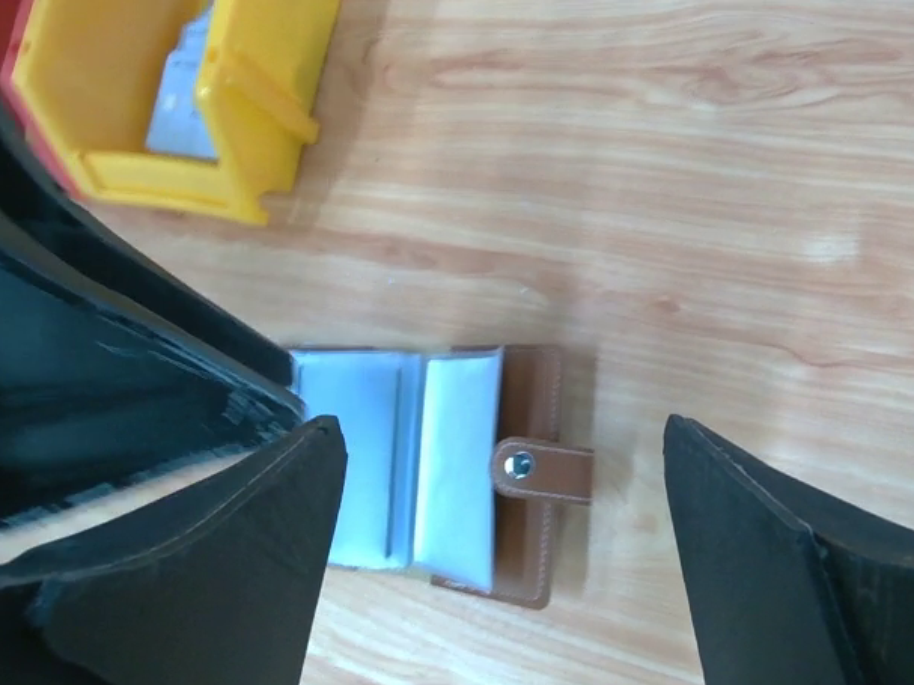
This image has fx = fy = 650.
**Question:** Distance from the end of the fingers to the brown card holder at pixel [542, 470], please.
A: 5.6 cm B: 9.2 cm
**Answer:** B

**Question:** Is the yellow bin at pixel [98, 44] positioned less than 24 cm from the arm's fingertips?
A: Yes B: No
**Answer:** B

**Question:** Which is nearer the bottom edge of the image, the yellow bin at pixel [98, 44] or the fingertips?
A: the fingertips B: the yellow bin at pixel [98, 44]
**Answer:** A

